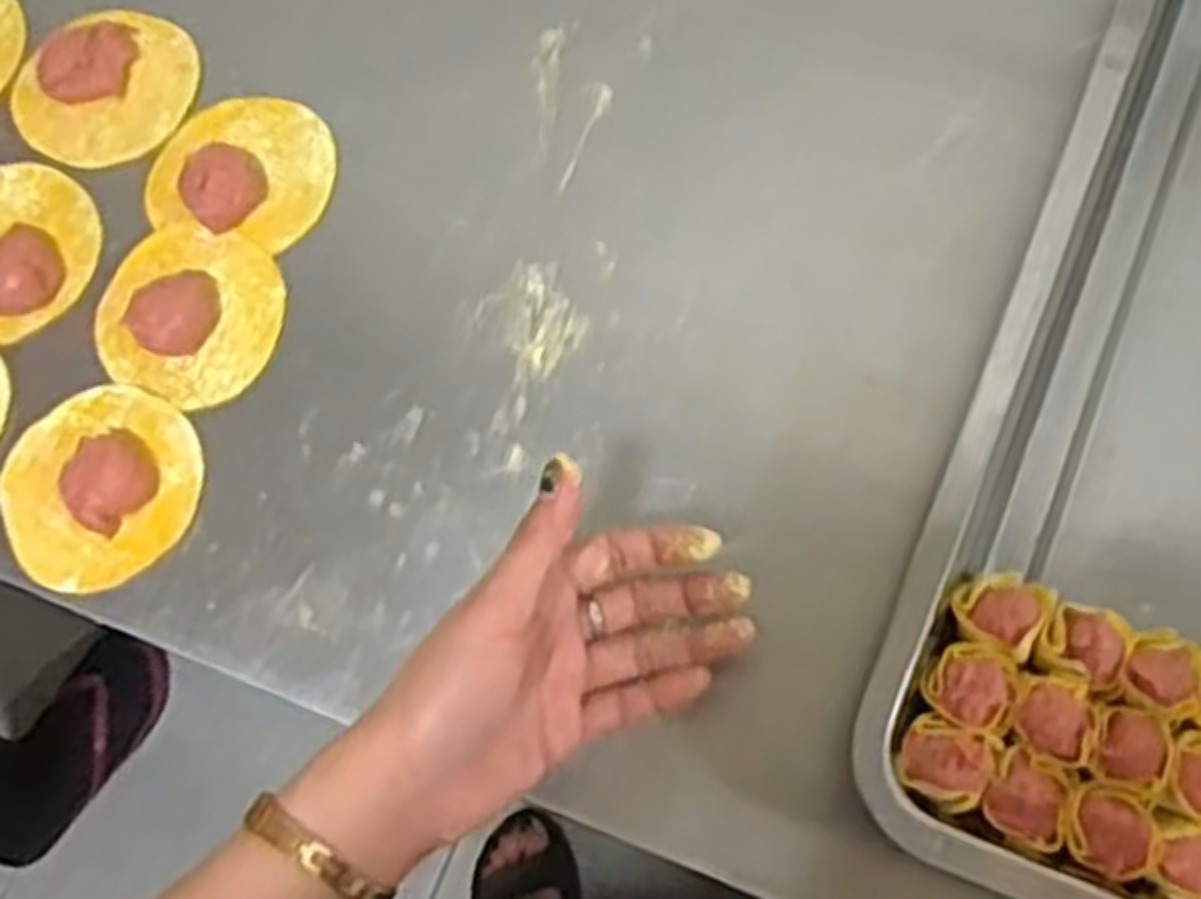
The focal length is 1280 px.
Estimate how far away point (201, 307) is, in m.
0.550
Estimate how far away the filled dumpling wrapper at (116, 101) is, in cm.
59.8
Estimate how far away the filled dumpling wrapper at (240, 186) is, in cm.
58.3
